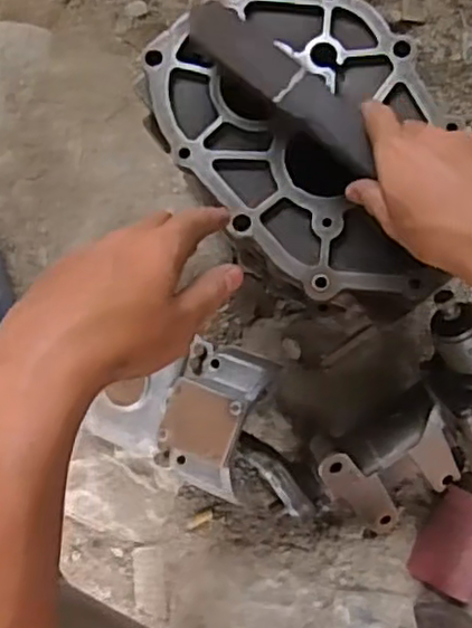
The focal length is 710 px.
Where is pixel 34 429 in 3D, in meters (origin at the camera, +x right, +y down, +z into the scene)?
(-0.077, 0.044, 0.281)

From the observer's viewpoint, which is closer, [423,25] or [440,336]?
[440,336]

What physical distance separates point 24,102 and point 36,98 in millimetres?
14

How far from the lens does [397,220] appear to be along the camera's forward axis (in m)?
0.41

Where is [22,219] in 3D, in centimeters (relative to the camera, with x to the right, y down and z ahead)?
(-23.2, -10.4, 78.5)

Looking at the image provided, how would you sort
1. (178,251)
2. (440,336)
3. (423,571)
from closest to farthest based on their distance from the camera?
(178,251), (440,336), (423,571)

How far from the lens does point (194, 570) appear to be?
2.464 feet

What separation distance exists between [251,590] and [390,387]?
9.83 inches

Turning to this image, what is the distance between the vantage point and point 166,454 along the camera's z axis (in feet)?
2.27

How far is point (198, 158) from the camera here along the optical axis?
20.52 inches

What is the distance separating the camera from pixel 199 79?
1.747 feet

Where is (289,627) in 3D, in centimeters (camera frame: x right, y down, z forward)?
(5.4, 31.4, 73.3)

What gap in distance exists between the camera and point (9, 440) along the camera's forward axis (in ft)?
0.91

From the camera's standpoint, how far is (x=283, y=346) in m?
0.74

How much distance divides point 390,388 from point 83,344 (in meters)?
0.49

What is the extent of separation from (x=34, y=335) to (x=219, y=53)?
10.96 inches

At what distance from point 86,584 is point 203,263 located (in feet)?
1.17

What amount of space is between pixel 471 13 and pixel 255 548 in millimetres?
615

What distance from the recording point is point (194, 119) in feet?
1.74

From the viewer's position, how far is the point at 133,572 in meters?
0.76

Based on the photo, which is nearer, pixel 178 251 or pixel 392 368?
pixel 178 251

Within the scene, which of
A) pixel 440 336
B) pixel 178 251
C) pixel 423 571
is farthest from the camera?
pixel 423 571
